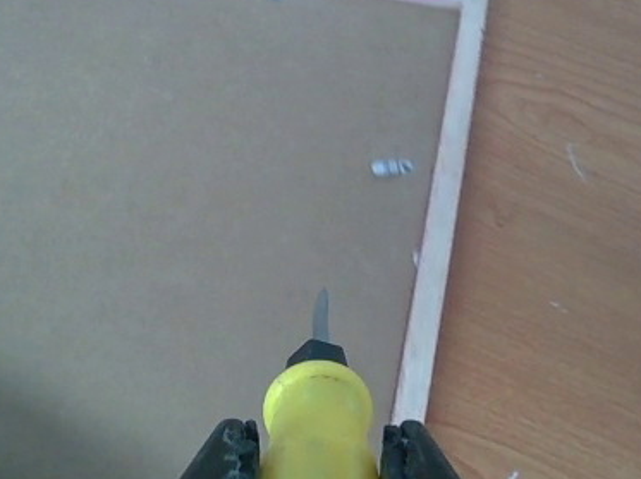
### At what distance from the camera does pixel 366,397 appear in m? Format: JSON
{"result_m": 0.116}

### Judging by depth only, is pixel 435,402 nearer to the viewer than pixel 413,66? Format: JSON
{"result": true}

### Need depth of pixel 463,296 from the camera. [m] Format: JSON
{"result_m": 0.345}

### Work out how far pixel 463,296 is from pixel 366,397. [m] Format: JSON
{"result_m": 0.239}

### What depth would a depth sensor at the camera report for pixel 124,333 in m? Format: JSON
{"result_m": 0.332}

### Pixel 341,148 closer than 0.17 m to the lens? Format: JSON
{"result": false}

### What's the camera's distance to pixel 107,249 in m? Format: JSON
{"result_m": 0.348}

